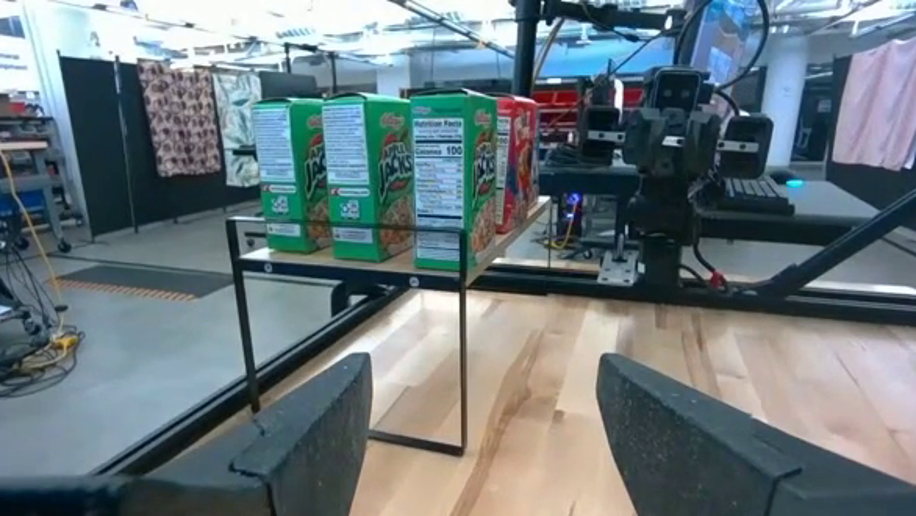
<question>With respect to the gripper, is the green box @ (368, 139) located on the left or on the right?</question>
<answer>Confirmed: left.</answer>
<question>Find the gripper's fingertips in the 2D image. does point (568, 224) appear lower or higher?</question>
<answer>Point (568, 224) is higher in the 2D image.</answer>
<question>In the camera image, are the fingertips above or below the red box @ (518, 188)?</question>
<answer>The fingertips appear below the red box @ (518, 188) in the camera image.</answer>
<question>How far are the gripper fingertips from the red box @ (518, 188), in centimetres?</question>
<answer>I'd put it at 40.1 cm.</answer>
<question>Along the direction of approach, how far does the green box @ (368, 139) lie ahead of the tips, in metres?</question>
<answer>The green box @ (368, 139) is 0.281 m ahead.</answer>
